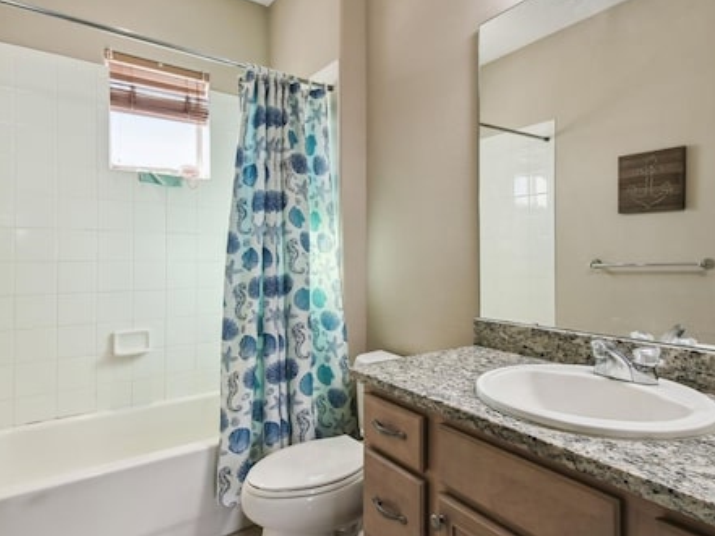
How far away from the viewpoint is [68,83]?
7.29 feet

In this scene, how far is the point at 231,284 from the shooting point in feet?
6.34

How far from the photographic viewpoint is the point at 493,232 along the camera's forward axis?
5.08 ft

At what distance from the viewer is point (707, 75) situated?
1.01 m

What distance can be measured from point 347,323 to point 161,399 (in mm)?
1128

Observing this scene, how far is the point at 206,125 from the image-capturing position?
100 inches

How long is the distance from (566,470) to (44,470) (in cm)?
231

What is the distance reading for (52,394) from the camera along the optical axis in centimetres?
220

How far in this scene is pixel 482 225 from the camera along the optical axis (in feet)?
5.18

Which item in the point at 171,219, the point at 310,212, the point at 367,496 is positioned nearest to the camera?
the point at 367,496

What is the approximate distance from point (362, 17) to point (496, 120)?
105 cm

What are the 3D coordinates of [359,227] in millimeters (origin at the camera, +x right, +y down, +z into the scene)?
(16, -200, 2170)

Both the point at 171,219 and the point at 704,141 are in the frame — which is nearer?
the point at 704,141

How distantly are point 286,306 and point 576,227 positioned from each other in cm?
126

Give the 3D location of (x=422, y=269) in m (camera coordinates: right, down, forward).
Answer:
(0.28, 0.01, 1.86)

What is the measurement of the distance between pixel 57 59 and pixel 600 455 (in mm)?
2689

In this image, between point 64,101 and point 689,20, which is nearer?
point 689,20

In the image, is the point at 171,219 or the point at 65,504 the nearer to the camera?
the point at 65,504

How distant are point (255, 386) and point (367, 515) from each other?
33.9 inches

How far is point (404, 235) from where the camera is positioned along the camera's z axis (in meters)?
1.95

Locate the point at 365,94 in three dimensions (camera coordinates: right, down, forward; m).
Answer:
(0.05, -0.85, 2.15)

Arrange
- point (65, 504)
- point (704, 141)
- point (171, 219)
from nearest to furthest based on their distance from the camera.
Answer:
point (704, 141), point (65, 504), point (171, 219)

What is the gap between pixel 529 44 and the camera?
140cm
